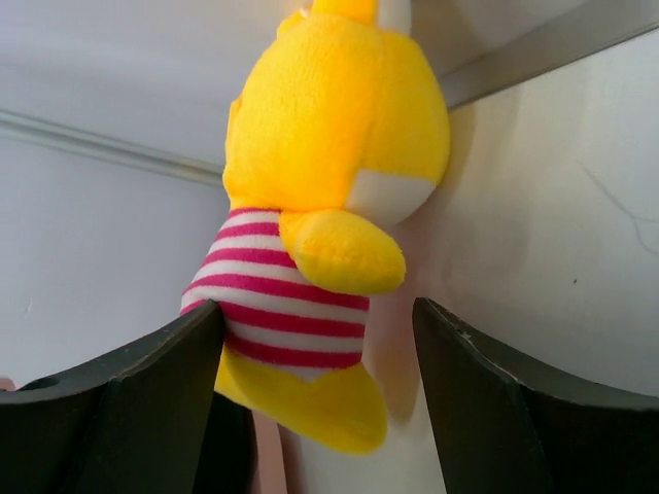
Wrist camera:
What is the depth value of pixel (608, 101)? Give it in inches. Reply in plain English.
Pixel (608, 101) sits 4.3 inches from the camera.
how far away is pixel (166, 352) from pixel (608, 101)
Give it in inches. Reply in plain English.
The distance of pixel (608, 101) from pixel (166, 352) is about 5.2 inches.
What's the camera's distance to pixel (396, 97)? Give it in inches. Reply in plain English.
From the lens, pixel (396, 97) is about 5.2 inches away.
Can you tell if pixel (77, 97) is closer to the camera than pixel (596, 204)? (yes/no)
No.
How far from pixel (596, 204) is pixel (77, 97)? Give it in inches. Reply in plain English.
The Euclidean distance from pixel (77, 97) to pixel (596, 204) measures 18.1 inches.
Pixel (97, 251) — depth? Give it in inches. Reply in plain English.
Looking through the camera, pixel (97, 251) is about 22.5 inches away.
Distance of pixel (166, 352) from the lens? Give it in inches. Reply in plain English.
From where the picture was taken, pixel (166, 352) is about 3.7 inches away.
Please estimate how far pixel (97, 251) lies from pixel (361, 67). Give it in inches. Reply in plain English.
Pixel (361, 67) lies at a distance from pixel (97, 251) of about 22.2 inches.
